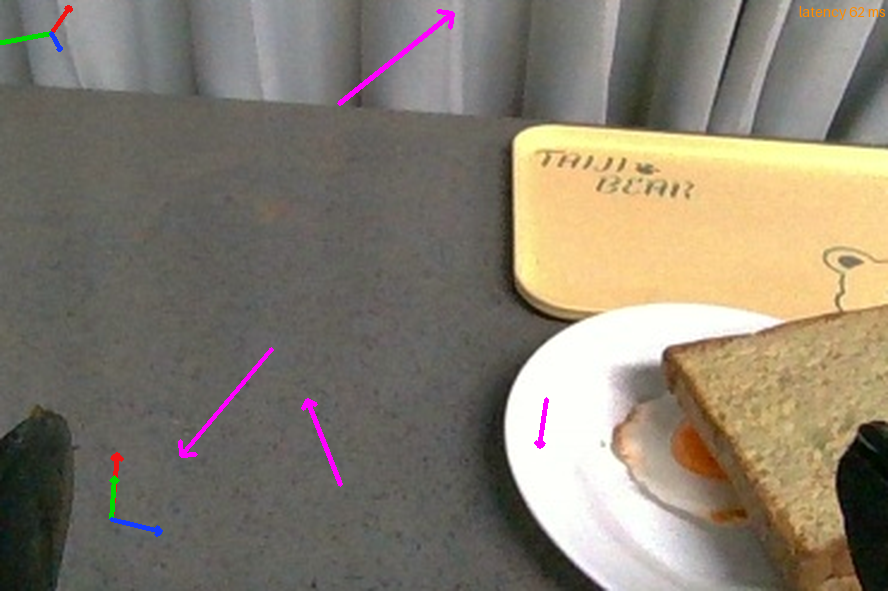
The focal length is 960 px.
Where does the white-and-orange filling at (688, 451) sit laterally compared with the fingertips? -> 13.2 cm to the right
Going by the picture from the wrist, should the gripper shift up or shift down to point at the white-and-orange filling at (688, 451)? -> down
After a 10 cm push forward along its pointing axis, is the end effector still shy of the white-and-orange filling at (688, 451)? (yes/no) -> yes
